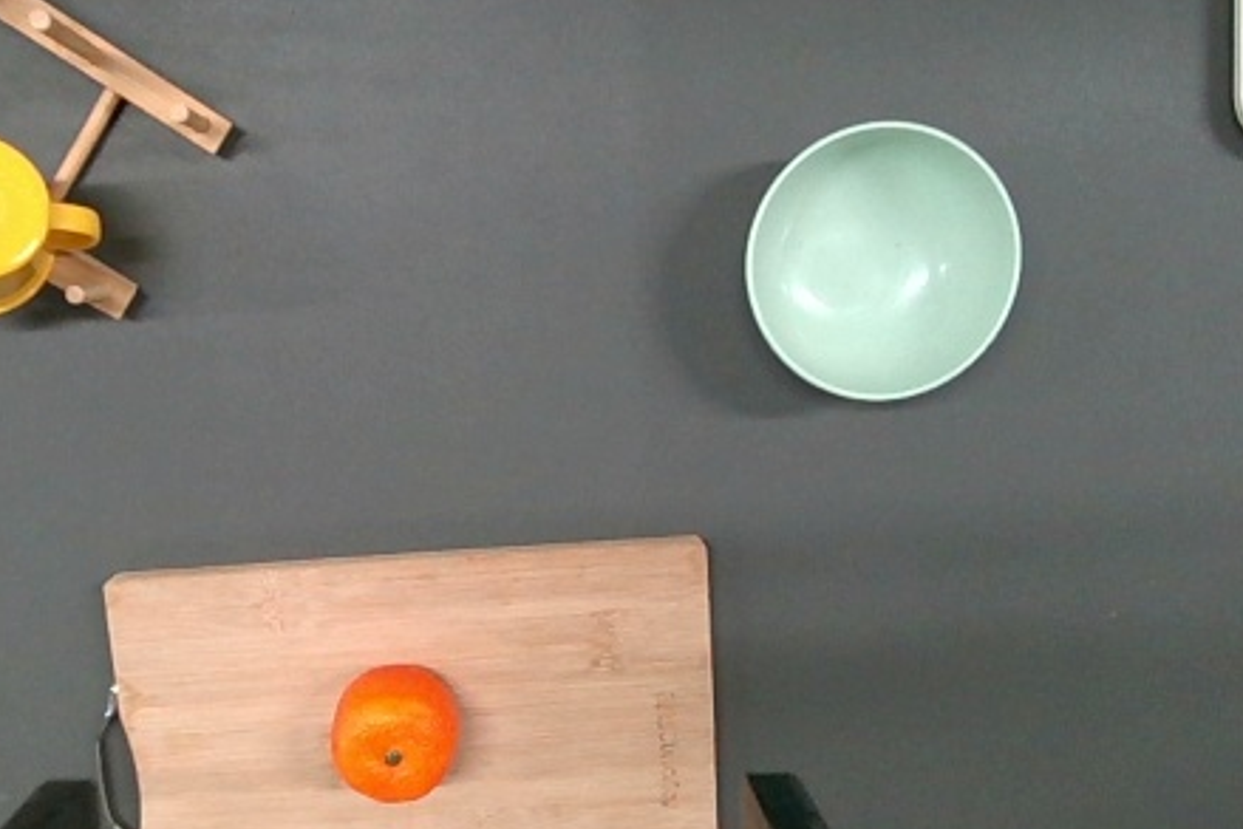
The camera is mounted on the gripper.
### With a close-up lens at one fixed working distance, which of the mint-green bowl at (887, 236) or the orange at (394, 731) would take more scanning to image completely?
The mint-green bowl

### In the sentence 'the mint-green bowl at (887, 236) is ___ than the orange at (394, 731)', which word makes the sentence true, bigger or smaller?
Bigger

